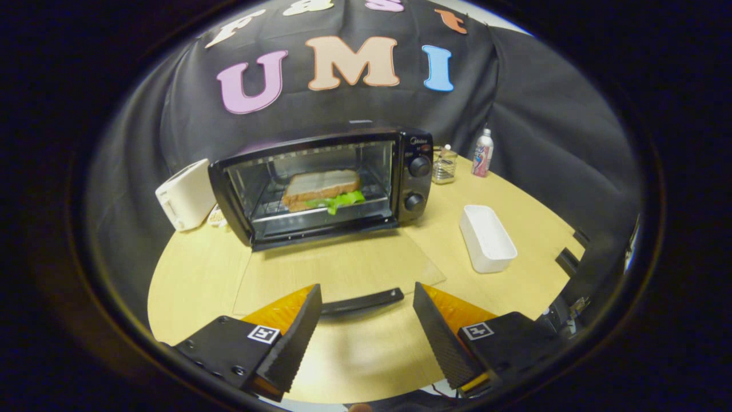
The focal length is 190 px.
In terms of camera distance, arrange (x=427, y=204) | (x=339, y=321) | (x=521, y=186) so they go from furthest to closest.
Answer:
(x=521, y=186) → (x=427, y=204) → (x=339, y=321)

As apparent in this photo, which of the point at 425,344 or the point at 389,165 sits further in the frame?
the point at 389,165

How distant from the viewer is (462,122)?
0.742m

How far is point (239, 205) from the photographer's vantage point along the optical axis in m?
0.233

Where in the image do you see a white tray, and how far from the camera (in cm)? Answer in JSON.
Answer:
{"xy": [487, 237], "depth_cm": 29.7}

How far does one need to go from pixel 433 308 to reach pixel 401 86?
2.647 feet

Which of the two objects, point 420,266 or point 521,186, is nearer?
point 420,266

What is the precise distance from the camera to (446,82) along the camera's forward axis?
22.96 inches

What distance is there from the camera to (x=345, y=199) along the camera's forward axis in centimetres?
28.0

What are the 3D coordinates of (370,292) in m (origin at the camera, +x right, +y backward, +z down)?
(0.001, -0.239, 0.126)

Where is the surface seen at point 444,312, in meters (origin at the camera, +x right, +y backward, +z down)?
(0.045, -0.093, 0.069)

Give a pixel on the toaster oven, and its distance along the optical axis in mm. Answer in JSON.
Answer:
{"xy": [320, 186], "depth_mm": 275}

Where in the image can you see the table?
[189,281]

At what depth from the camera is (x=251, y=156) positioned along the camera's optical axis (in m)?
0.195

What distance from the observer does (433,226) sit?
0.354 m

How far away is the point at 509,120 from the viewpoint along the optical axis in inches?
25.81

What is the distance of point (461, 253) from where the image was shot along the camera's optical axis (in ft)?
0.954

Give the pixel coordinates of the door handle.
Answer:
(362, 301)

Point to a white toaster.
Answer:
(186,194)

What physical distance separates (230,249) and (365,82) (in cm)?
73.8

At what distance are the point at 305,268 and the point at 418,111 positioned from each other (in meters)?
0.777

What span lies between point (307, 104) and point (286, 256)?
0.600 meters

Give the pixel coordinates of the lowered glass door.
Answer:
[337,268]
